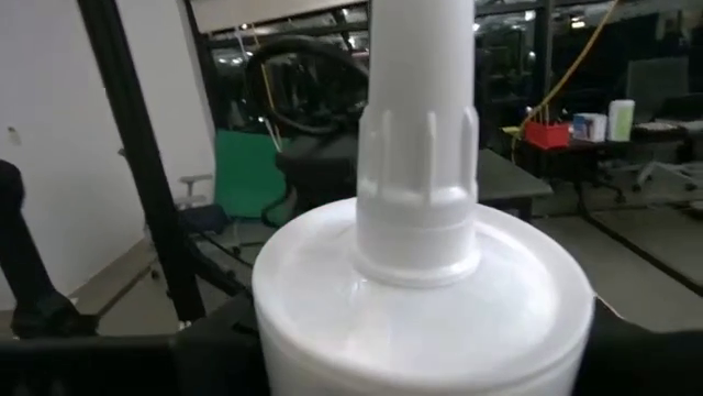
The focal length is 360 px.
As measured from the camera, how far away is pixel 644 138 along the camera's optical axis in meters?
1.996

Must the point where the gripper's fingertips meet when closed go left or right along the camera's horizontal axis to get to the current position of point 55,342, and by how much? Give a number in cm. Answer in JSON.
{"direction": "left", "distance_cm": 4.0}

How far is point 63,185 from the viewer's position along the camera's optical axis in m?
2.166

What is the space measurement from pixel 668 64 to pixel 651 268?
1.732 m

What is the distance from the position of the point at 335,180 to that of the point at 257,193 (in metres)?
3.043

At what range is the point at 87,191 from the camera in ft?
7.610

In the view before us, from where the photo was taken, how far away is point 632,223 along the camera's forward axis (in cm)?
265.6

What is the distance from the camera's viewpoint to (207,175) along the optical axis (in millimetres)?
2987

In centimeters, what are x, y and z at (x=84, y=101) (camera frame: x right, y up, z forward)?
(-179.8, 63.3, 231.2)

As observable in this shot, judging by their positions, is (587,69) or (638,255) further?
(587,69)

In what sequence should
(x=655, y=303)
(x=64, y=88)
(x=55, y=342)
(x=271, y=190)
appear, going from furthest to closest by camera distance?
(x=271, y=190) → (x=64, y=88) → (x=655, y=303) → (x=55, y=342)

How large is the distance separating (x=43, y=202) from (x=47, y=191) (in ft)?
0.230

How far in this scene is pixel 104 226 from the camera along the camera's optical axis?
8.012 ft

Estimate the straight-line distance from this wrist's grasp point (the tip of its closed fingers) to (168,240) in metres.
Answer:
0.555

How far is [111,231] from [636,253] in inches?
140.32

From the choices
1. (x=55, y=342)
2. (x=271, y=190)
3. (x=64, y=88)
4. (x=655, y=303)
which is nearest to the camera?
(x=55, y=342)

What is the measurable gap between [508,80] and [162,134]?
3082 mm

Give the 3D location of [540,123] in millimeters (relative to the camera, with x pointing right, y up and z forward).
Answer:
(1125, 456, 2172)

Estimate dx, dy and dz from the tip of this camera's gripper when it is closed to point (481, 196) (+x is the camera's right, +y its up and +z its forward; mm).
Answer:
(313, 23, 819)

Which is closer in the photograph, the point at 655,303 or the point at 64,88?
the point at 655,303

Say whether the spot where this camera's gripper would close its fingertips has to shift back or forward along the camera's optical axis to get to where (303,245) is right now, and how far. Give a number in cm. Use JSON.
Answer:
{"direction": "back", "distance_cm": 4.1}

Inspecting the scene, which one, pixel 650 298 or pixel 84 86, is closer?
pixel 650 298

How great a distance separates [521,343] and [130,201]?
3113 mm

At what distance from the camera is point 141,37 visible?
2.543 metres

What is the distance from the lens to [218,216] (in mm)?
2890

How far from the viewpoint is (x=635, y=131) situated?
2046 mm

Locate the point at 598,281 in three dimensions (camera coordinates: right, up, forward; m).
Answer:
(1.426, -0.490, 2.090)
